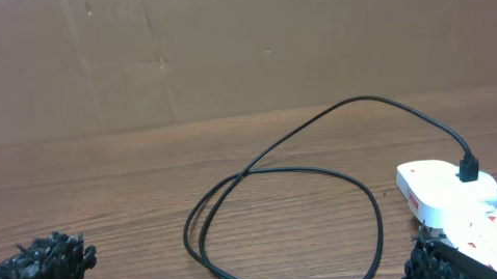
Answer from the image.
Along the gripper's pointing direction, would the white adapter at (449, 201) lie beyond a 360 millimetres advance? No.
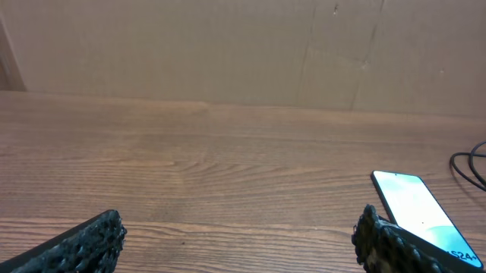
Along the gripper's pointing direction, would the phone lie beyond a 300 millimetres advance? No.
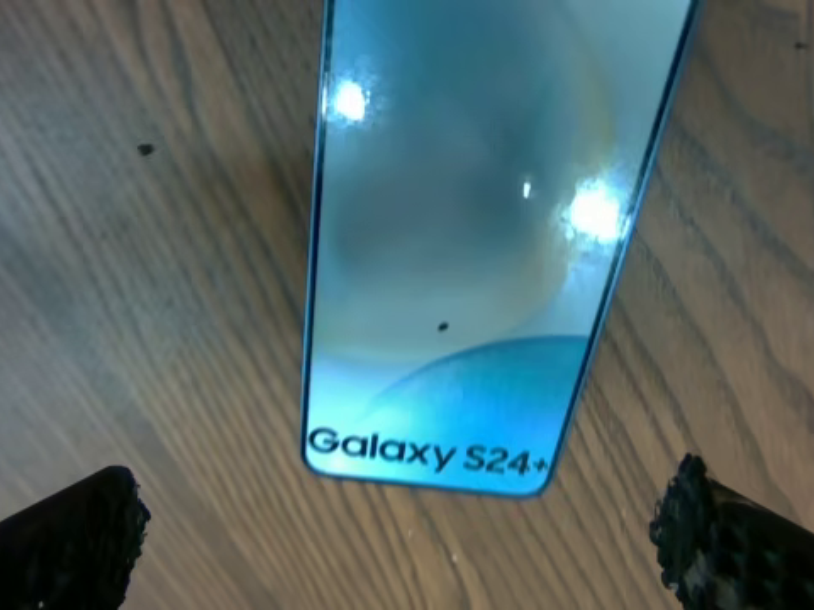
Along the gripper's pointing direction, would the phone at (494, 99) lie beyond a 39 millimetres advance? Yes.
